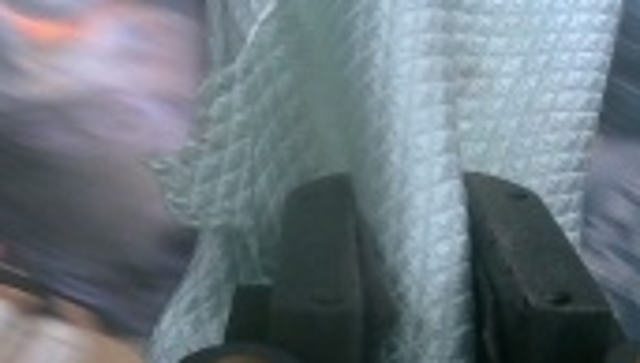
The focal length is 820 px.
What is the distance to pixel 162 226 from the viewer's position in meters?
0.11

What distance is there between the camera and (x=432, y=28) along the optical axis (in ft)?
0.30

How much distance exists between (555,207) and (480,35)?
25 millimetres

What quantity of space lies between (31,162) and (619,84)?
0.10 metres

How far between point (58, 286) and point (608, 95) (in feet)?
0.32

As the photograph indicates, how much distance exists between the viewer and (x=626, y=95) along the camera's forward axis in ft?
0.47

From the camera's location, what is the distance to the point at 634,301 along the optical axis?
13.1cm

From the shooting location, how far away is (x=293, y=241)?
8.1 cm

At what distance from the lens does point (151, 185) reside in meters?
0.11

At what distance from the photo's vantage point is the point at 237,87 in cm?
10.1

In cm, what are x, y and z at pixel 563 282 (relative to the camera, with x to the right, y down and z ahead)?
(2.2, 0.9, 7.4)

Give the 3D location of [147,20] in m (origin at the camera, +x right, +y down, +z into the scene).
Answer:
(-0.025, -0.024, 0.120)

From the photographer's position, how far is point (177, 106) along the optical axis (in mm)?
107

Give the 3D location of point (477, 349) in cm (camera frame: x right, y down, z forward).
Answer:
(1.6, 1.7, 8.3)

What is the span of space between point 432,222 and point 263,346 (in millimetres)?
25

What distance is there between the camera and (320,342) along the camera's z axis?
0.07 m

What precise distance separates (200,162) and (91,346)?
0.092ft
